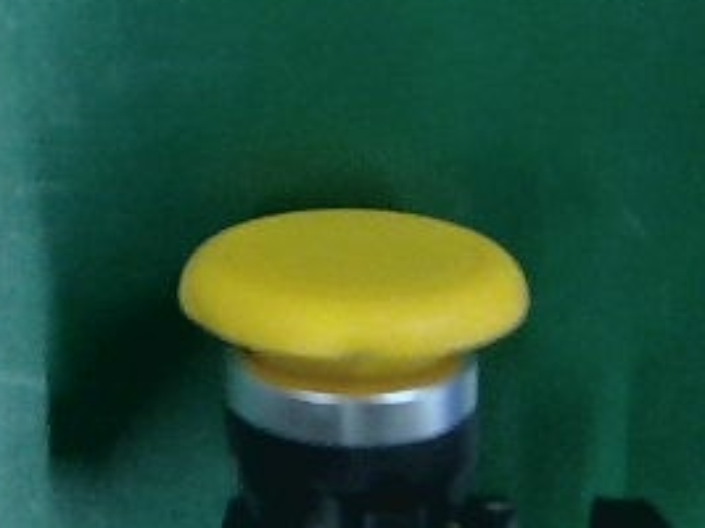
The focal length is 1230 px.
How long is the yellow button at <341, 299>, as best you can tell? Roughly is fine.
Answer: Around 4 cm, longest side.
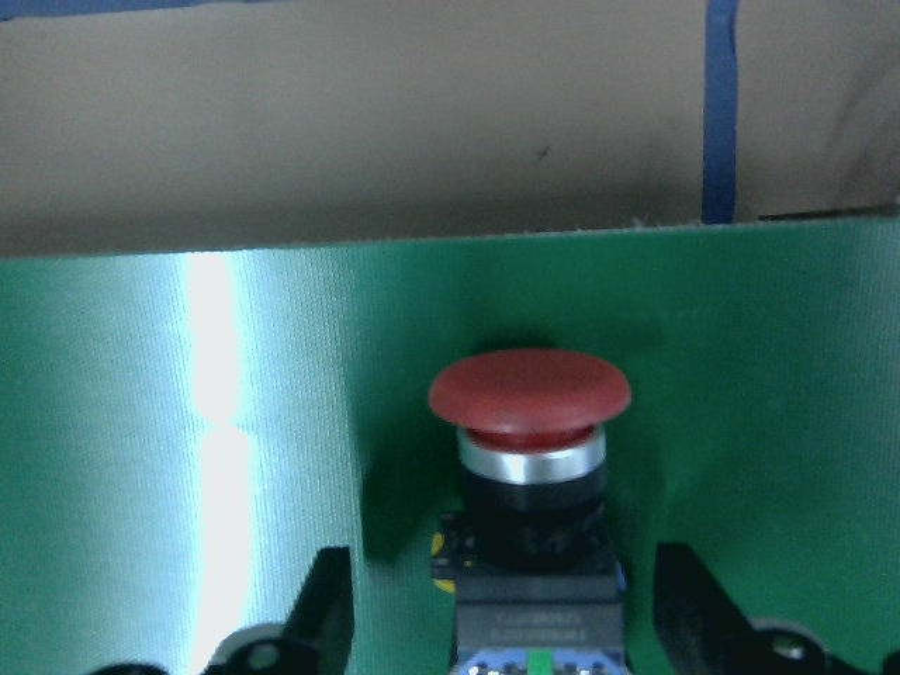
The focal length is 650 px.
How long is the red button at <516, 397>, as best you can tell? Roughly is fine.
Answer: Around 4 cm, longest side.
